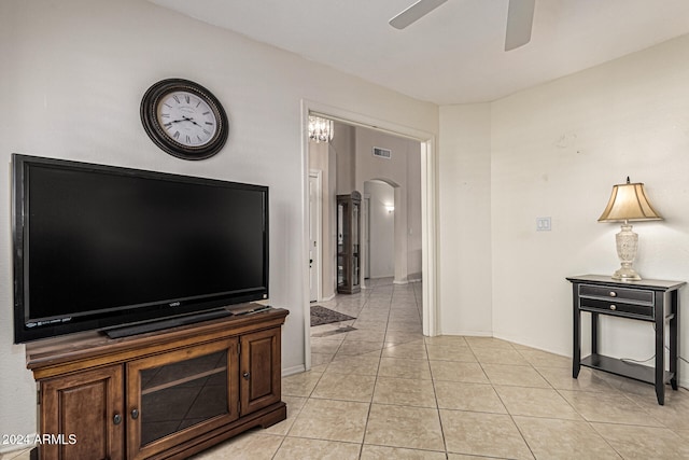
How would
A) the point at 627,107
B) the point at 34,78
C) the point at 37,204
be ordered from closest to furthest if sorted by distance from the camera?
the point at 37,204 < the point at 34,78 < the point at 627,107

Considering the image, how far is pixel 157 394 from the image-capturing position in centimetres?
162

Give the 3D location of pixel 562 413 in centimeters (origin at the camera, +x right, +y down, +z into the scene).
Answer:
(137, 115, 218)

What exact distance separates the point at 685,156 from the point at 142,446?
3.85 metres

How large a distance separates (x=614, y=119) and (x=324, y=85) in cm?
245

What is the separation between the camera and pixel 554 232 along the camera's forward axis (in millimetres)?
3314

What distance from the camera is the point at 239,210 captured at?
2109mm

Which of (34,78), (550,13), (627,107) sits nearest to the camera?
(34,78)

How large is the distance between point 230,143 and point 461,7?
1.76 metres

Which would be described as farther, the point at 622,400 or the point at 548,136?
the point at 548,136

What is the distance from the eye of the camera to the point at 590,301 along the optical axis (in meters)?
2.61

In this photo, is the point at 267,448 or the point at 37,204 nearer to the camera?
the point at 37,204

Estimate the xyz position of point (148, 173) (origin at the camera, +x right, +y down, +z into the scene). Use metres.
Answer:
(-0.98, -0.28, 1.75)

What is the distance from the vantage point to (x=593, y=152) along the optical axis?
3.04 metres

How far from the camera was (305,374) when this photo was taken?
279 centimetres

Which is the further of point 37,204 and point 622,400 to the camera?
point 622,400

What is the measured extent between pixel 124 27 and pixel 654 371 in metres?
4.21

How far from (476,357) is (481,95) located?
2.62 m

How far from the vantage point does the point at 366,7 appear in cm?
222

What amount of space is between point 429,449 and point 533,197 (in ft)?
8.66

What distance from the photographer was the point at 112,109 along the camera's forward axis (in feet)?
6.59

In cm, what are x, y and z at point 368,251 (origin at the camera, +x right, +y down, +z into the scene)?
(62, 56, 899)

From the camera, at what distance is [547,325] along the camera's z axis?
3.37m
